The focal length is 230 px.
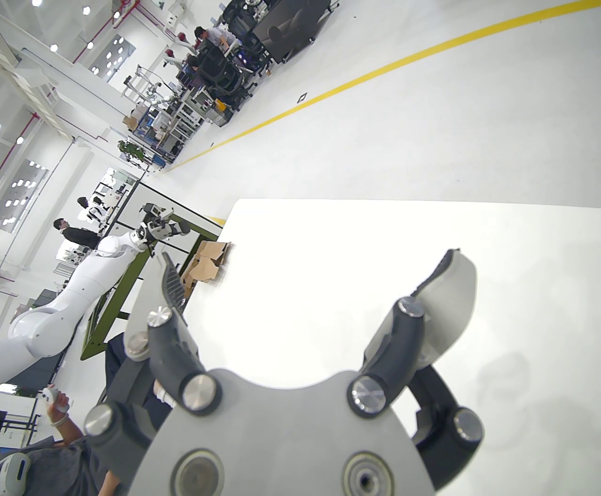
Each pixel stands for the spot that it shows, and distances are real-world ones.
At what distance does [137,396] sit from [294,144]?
86.75 inches

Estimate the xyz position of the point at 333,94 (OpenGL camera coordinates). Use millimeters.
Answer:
(357, 1292, -2032)

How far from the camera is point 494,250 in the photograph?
26.4 centimetres

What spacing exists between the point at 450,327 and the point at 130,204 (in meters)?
1.81

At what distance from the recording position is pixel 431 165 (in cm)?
106.8

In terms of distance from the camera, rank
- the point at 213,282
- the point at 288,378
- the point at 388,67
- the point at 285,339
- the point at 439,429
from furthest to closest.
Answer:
the point at 388,67
the point at 213,282
the point at 285,339
the point at 288,378
the point at 439,429

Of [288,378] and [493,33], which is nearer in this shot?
[288,378]

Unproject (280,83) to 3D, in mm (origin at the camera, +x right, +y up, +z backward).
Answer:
(-209, 2135, -3116)

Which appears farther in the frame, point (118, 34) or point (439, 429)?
point (118, 34)

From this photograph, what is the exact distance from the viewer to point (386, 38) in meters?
1.86

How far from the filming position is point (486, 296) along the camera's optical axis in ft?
0.82

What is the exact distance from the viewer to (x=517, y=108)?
2.892ft

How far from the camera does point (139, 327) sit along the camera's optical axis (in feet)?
0.26

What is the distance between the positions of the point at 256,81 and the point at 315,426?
4.83 meters

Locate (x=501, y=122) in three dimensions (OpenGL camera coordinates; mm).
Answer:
(917, 487, -909)

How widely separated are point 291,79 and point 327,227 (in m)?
3.17

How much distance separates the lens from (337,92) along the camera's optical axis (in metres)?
2.00

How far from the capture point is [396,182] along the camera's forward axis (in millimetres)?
1170

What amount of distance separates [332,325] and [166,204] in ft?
5.10

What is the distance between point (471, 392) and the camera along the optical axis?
0.22 meters

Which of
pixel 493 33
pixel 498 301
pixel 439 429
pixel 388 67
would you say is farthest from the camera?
pixel 388 67

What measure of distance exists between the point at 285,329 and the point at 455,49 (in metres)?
1.88

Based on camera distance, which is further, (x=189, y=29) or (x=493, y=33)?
(x=189, y=29)
